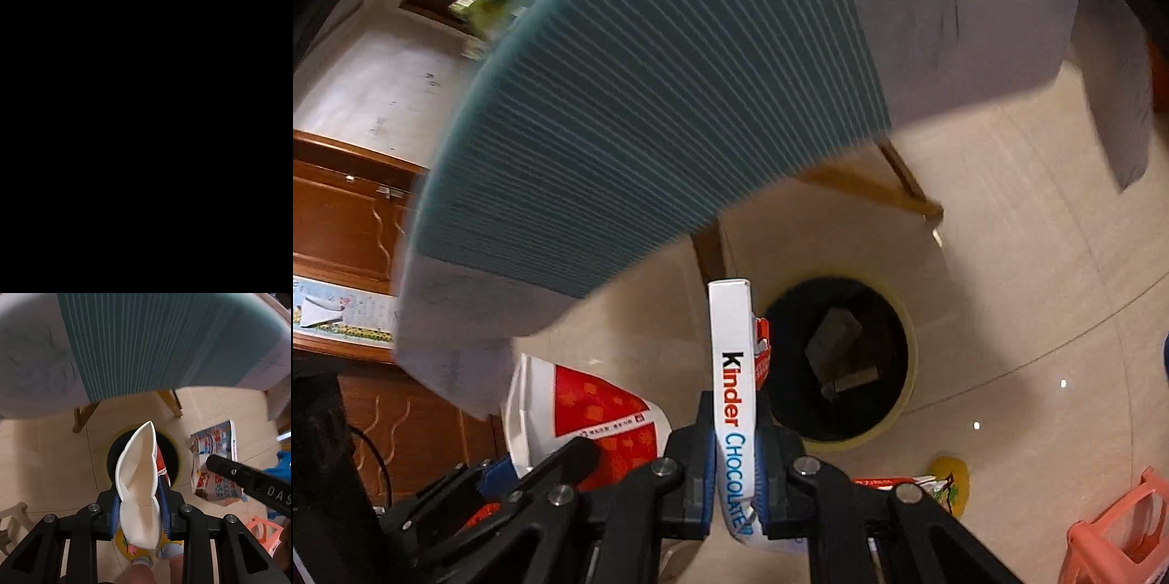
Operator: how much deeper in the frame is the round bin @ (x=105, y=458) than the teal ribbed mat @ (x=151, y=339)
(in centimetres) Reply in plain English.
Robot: I'd say 30.2 centimetres.
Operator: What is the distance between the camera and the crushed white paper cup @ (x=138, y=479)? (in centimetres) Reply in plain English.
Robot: The crushed white paper cup @ (x=138, y=479) sits about 9.4 centimetres away.
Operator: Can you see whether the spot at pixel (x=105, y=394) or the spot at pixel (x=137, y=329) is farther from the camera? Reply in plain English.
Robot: The farther one is the spot at pixel (x=105, y=394).
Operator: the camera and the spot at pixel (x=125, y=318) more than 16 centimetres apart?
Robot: no
